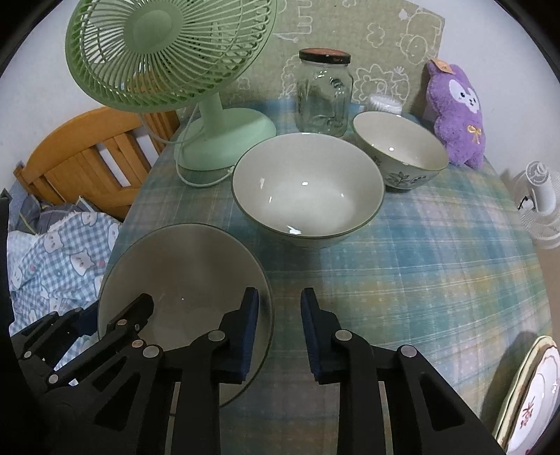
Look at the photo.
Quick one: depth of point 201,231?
About 14.5 cm.
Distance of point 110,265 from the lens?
About 20.9 cm.
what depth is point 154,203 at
About 25.7 cm.
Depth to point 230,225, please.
About 23.1 cm.
